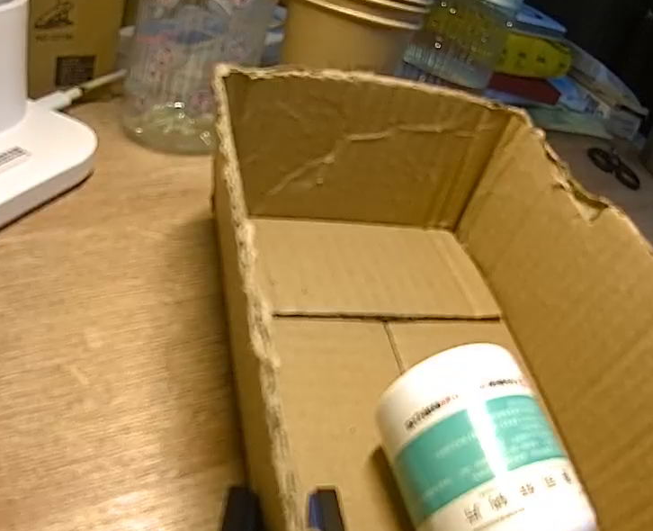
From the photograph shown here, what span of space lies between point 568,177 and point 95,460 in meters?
0.18

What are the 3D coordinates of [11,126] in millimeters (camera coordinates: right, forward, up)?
(-135, 211, 68)

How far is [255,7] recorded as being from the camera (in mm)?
217

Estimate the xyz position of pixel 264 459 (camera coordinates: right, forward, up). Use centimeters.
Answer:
(-1.1, 9.6, -3.5)

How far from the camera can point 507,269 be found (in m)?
0.21

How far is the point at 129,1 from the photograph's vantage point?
0.898ft

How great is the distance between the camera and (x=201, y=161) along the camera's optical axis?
248 millimetres

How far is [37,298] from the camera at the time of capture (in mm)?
159

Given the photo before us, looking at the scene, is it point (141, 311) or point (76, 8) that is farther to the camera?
point (76, 8)

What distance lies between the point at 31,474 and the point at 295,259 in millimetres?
122

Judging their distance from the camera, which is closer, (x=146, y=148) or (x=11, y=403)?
(x=11, y=403)

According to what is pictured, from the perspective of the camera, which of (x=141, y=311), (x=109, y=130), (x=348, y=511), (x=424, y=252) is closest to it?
(x=348, y=511)

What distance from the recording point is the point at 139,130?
24.2cm

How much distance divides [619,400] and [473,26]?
214 millimetres

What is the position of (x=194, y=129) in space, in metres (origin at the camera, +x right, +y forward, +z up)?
(-0.058, 0.241, 0.063)

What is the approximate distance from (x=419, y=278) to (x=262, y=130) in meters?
0.08

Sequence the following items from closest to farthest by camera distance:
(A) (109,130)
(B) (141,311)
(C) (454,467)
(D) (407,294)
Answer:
(C) (454,467)
(B) (141,311)
(D) (407,294)
(A) (109,130)

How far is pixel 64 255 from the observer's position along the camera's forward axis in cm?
17.8

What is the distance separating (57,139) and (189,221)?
0.07m

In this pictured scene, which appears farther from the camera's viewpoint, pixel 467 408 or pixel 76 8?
pixel 76 8

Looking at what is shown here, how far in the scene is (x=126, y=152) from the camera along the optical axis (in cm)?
23.9

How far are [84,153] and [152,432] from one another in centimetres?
12.8

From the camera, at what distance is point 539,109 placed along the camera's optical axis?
497mm
